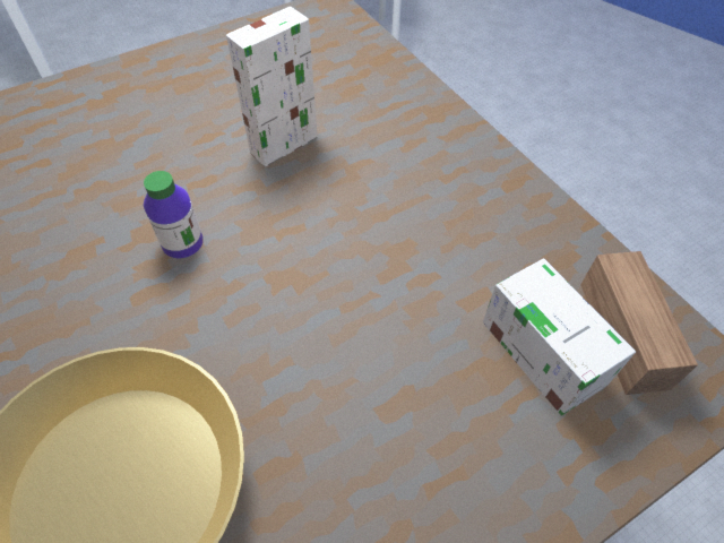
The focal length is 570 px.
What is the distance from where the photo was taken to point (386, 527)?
19.77 inches

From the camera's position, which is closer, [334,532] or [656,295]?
[334,532]

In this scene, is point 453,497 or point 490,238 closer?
point 453,497

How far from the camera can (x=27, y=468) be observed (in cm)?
52.6

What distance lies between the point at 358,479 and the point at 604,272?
1.078 ft

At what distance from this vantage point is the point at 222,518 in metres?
0.47

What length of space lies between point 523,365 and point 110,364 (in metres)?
0.41

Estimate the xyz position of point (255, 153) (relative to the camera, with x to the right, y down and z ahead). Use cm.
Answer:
(-14.3, -15.8, 76.2)

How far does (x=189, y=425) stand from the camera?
1.806 feet

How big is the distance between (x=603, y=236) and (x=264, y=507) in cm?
49.6

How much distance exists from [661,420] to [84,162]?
2.487ft

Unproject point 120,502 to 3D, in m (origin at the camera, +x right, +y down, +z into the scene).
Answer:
(-0.216, 0.207, 0.509)

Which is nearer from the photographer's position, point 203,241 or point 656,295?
point 656,295

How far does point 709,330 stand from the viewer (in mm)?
621

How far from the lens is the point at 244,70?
64.7cm

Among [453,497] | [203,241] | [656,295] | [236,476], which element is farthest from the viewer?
[203,241]

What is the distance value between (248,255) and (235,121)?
244 millimetres

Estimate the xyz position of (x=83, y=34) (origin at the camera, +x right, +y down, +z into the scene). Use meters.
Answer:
(-1.159, -0.985, 2.366)

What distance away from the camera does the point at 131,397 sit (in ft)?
1.86

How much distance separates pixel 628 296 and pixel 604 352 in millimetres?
88

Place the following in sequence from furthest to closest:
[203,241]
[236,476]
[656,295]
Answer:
[203,241] → [656,295] → [236,476]

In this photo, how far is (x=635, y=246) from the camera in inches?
68.26

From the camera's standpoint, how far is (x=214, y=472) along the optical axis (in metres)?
0.53
